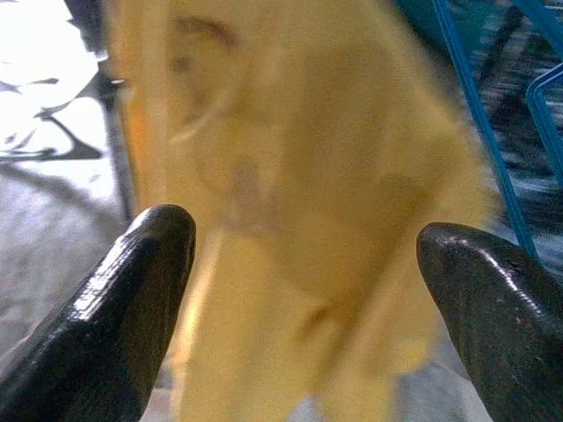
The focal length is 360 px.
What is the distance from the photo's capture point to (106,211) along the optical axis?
0.941 metres

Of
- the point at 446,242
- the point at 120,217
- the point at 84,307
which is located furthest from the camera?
the point at 120,217

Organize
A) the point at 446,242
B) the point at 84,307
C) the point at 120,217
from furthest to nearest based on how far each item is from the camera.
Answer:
the point at 120,217
the point at 446,242
the point at 84,307

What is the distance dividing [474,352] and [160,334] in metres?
0.067

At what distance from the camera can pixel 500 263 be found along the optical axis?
0.231ft

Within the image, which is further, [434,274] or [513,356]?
[434,274]

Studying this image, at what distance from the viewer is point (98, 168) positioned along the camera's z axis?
1021mm

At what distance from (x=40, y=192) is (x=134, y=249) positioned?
107.2 cm

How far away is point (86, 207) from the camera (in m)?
0.935

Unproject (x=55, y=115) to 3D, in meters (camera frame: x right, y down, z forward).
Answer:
(-0.582, -0.250, 0.888)

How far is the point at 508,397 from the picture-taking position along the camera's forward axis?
64 mm

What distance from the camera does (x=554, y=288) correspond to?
6.3 centimetres

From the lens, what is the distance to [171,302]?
0.270 ft

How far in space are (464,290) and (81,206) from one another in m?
1.037

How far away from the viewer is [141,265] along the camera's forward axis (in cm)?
6.7

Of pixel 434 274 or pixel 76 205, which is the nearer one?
pixel 434 274

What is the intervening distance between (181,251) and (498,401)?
0.073 m

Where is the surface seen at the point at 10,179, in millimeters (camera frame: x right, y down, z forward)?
(-741, -93, 946)

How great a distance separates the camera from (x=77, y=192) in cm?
95.8

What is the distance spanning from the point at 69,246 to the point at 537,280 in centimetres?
99.0

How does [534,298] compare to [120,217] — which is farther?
[120,217]

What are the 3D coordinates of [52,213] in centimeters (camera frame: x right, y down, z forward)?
(-60.3, -0.1, 90.9)
